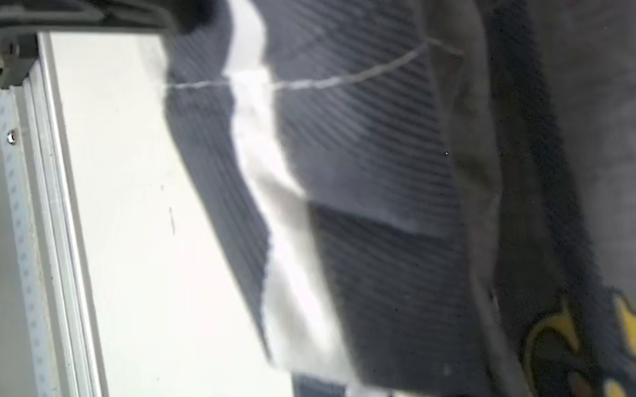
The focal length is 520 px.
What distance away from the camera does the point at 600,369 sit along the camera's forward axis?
89 millimetres

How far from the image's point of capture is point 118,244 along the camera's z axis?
0.271 meters

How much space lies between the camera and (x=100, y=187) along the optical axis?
0.281 m

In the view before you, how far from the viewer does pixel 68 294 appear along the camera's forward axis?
0.345m

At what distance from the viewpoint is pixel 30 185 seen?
372mm

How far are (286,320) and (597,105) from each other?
0.203ft

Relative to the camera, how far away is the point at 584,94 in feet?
0.266

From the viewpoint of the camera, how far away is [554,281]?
0.094 metres

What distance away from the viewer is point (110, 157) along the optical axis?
0.266m

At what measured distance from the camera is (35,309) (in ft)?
1.308

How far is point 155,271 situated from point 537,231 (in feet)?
0.599

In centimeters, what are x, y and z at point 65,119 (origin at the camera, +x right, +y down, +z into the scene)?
(-13.4, -4.3, 31.1)

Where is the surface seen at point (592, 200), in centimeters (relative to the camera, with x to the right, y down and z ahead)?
(4.8, 0.1, 8.4)

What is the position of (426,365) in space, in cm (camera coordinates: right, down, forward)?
(1.7, 2.3, 8.1)
